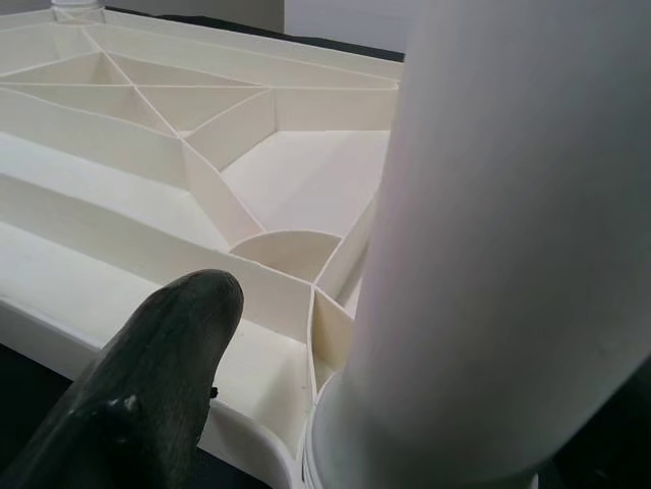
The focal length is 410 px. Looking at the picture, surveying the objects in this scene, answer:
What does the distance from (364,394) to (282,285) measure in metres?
0.068

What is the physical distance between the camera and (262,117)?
27.6 cm

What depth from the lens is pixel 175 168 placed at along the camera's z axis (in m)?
0.203

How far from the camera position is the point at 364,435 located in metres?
0.067

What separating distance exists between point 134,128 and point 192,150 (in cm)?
3.7

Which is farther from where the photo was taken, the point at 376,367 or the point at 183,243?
the point at 183,243

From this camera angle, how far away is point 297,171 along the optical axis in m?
0.241

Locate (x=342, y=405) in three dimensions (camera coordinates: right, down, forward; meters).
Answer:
(0.003, 0.029, 0.074)

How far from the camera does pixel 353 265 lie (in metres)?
0.147

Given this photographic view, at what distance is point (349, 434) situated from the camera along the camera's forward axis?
0.231ft

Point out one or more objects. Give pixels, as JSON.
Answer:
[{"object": "leg", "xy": [509, 254]}]

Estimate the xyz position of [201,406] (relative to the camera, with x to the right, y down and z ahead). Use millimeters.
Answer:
(-22, 29, 73)

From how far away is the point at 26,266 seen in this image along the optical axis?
153mm

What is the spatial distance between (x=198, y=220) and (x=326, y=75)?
191 millimetres

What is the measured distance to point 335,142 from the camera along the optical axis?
0.915 ft

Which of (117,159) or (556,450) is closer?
(556,450)

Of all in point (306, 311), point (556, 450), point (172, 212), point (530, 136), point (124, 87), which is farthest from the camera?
point (124, 87)

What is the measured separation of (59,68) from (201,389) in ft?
1.035
